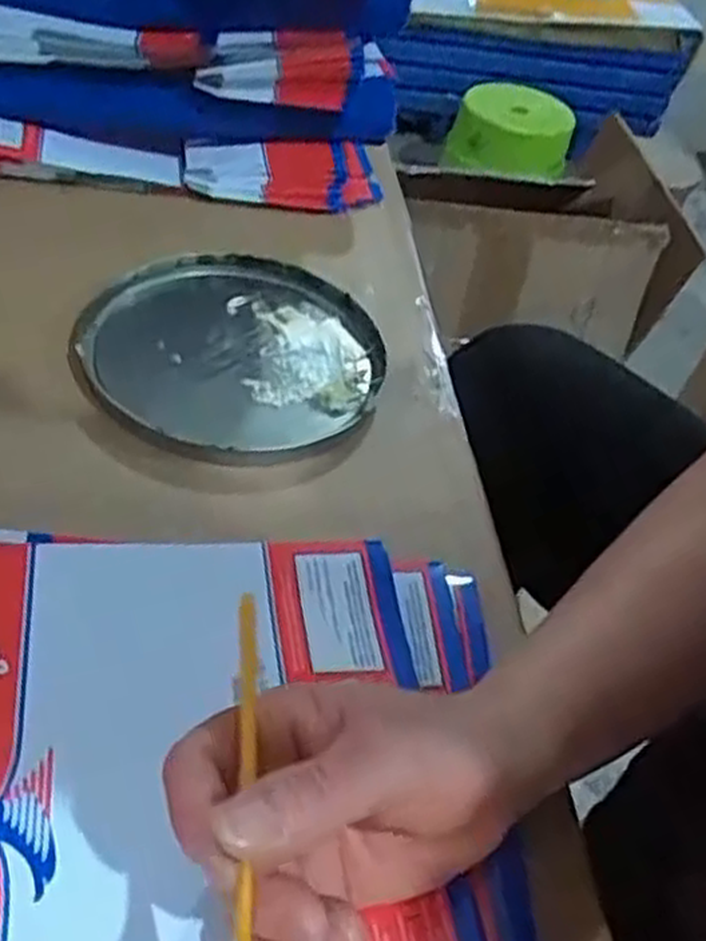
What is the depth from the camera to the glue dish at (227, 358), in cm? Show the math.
Opposite edges: (68, 358), (386, 358)
Real size parallel to the image plane ≈ 18.1 cm
Size in the image = 386 - 68 = 318 px
Focal length ≈ 900 px
Depth = focal length × real size / size in the image = 900 × 18.1 / 318 = 51.2 cm
